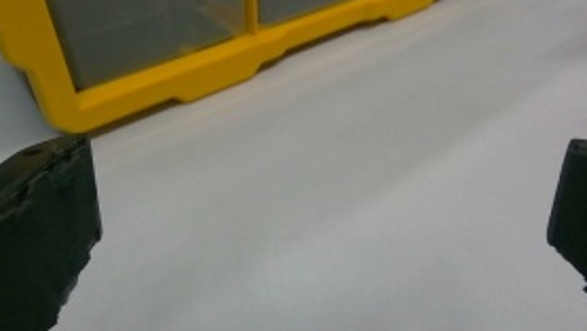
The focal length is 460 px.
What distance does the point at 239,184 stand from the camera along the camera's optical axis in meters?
0.233

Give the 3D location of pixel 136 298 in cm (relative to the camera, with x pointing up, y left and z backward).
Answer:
(-5.3, 6.3, -18.5)

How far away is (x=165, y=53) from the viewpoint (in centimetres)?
26.9

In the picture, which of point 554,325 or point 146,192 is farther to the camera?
point 146,192

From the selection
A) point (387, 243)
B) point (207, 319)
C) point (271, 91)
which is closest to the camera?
point (207, 319)

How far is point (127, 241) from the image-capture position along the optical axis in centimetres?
20.5

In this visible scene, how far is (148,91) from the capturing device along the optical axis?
26.0 centimetres

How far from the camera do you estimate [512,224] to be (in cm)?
21.7

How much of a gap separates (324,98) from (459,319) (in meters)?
0.156

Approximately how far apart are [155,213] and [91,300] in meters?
0.048

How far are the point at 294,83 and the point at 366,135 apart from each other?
0.068m

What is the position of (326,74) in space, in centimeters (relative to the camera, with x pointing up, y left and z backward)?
(6.2, -2.2, -31.2)

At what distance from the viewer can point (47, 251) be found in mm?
71

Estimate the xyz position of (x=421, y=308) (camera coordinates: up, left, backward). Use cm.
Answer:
(-5.6, -5.0, -18.4)

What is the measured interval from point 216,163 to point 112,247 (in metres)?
0.068

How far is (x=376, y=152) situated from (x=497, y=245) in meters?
0.076

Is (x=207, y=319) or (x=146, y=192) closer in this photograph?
(x=207, y=319)

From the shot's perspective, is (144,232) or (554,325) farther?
(144,232)

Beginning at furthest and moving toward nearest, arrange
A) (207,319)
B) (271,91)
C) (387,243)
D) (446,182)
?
(271,91), (446,182), (387,243), (207,319)

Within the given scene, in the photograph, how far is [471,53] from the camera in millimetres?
337

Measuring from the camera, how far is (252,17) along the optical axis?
29.1 centimetres

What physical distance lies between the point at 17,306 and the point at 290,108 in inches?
8.92

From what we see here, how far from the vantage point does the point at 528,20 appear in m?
0.380
